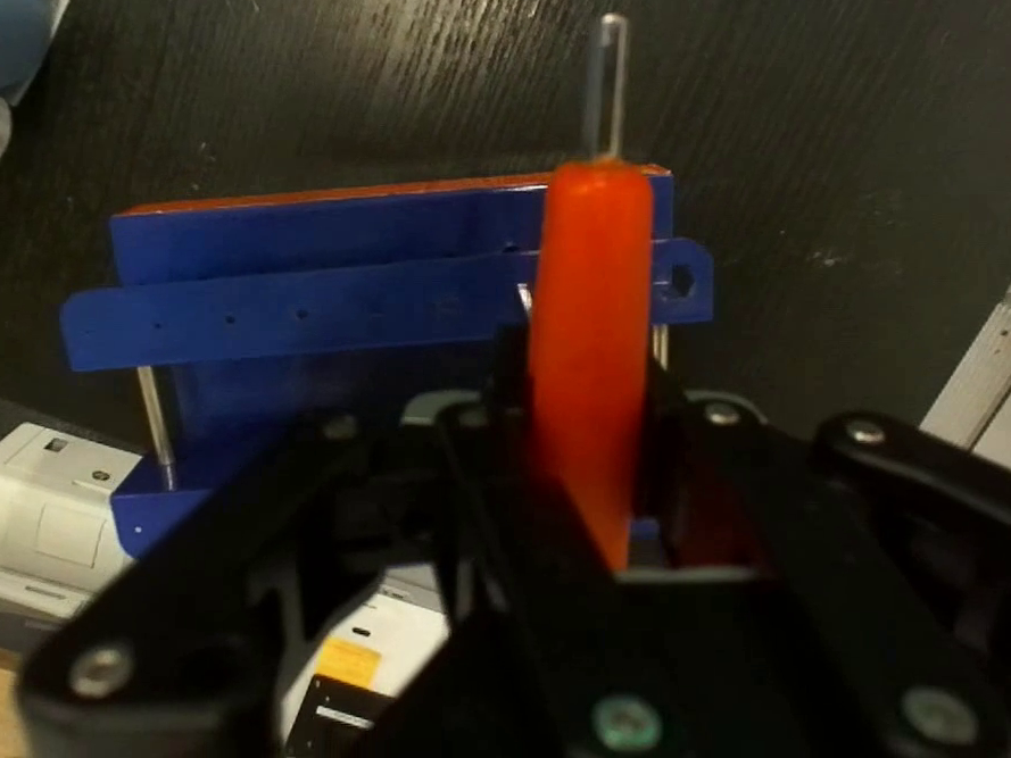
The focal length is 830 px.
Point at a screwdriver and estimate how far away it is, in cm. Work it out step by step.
Pixel: (591, 282)
Endpoints: (536, 286), (650, 293)
Span in the image = √((650 − 536)² + (293 − 286)²) = 114 px
Actual span ≈ 1.9 cm
Depth = focal length × actual span ÷ span in the image = 830 × 1.9 ÷ 114 = 13.8 cm
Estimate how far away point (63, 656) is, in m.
0.080
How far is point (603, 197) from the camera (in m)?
0.141
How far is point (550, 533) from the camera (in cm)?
9.3
